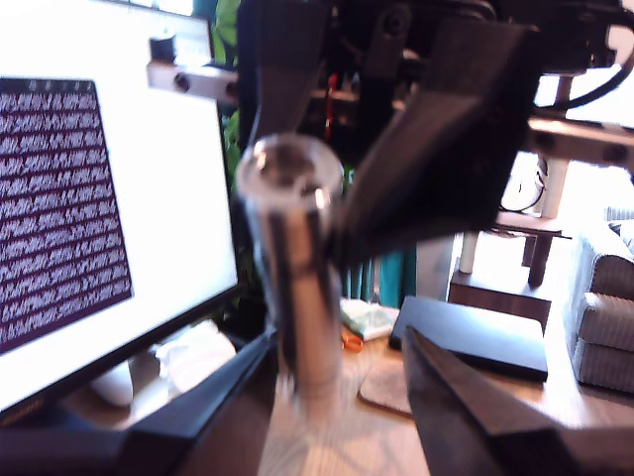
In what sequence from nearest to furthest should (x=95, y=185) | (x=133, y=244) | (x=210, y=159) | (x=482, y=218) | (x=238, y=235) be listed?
1. (x=482, y=218)
2. (x=95, y=185)
3. (x=133, y=244)
4. (x=210, y=159)
5. (x=238, y=235)

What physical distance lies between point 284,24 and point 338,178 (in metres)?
0.066

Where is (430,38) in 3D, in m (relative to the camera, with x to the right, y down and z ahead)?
(0.033, -0.067, 0.145)

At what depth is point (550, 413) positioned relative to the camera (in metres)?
0.562

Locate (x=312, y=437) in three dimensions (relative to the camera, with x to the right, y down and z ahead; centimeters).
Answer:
(-1.7, 21.4, 50.3)

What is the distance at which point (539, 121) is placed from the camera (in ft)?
0.461

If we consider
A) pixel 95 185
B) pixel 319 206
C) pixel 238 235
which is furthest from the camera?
pixel 238 235

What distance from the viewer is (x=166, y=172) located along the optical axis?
1.532 feet

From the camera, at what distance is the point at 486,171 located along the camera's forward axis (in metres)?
0.137

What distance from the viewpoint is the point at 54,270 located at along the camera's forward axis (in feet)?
1.225

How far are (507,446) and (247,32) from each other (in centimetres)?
13.0

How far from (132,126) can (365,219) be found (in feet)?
1.299

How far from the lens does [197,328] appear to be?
1.940 feet

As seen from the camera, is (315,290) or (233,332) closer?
(315,290)

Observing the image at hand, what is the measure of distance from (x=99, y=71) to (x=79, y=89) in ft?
0.087

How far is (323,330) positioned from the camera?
10.5cm

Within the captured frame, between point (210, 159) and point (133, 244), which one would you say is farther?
point (210, 159)

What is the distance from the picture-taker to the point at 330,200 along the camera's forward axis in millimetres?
86

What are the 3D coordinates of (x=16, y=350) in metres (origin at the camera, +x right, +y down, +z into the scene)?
(-0.244, 0.081, 0.352)

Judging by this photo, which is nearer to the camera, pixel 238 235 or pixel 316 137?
pixel 316 137

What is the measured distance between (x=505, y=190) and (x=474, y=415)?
8.0 centimetres

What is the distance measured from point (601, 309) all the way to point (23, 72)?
3.972 ft

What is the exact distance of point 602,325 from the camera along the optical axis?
3.619ft
